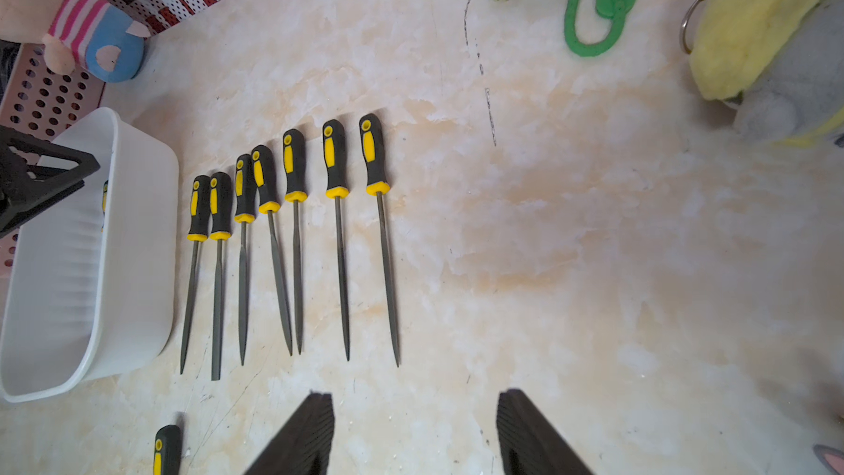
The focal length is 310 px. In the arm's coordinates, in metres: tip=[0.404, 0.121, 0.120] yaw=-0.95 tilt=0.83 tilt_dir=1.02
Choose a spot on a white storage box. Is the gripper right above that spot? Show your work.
White storage box: at (106, 272)
Spot straight below the gripper: (481, 377)
Offset right in the image ≈ -0.286 m
Offset up in the image ≈ 0.068 m
Image right, in the arm's axes = (cos(yaw), sin(yaw)) = (cos(-0.95), sin(-0.95)) = (0.582, -0.813)
Image up, in the arm's axes = (-sin(yaw), cos(yaw)) = (0.813, 0.582)
Move = offset right × image right + offset up × image up = -0.286 × (0.582, -0.813) + 0.068 × (0.813, 0.582) = (-0.111, 0.272) m
Goal = tip + move = (0.404, 0.121) + (-0.111, 0.272) = (0.293, 0.393) m
Length of the move = √((-0.111)² + 0.272²) = 0.294 m
Lined up (within 0.02 m)? 0.294 ≥ 0.02, so no
